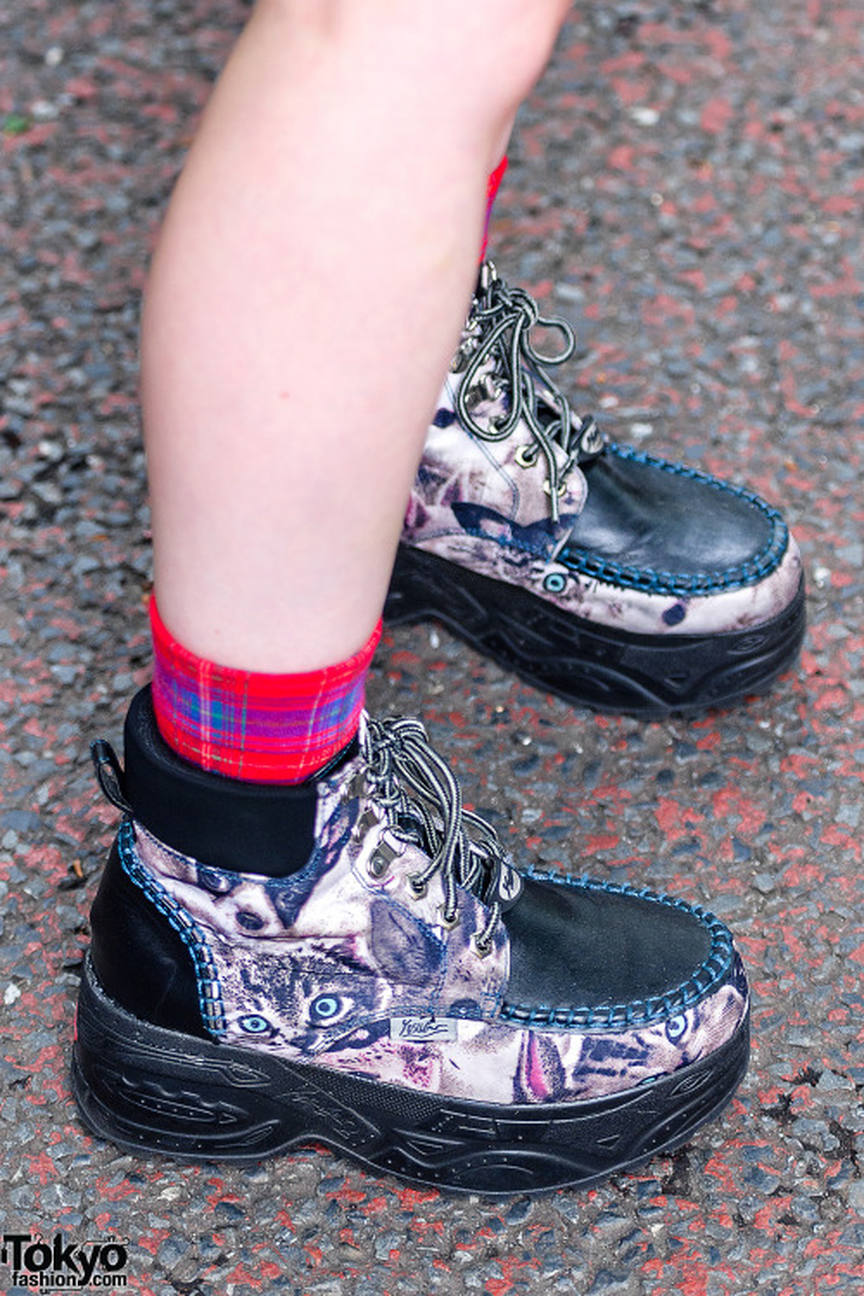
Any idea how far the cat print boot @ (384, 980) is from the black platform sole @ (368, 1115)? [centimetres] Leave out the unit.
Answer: 7.5
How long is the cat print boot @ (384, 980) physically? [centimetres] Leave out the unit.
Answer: 28.9
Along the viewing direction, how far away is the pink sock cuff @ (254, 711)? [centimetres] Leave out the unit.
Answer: 77.5
